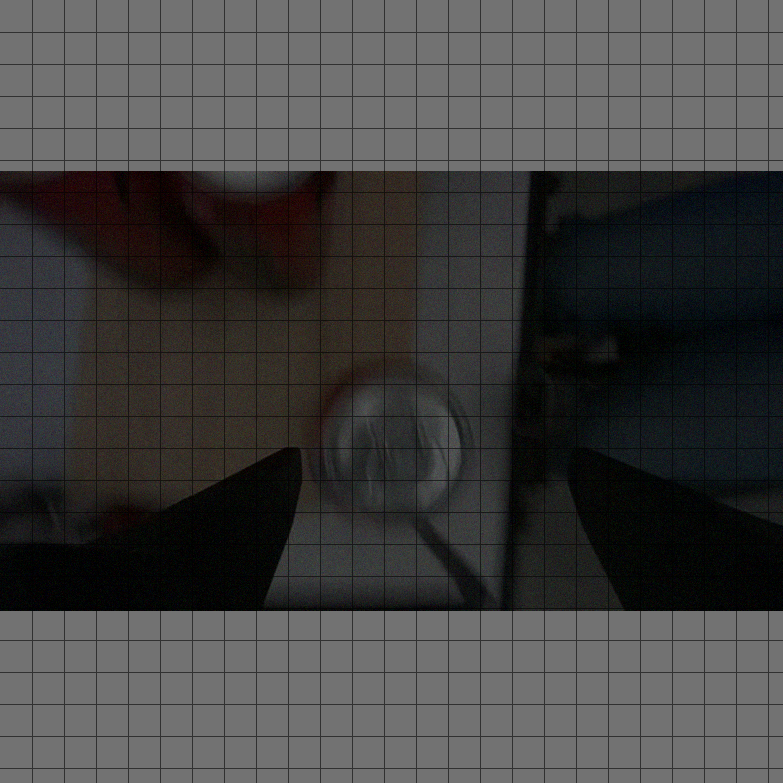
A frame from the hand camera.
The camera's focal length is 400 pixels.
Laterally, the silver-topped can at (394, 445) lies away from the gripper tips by 1.1 centimeters to the left.
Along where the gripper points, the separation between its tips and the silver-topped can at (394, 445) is 12.6 centimeters.
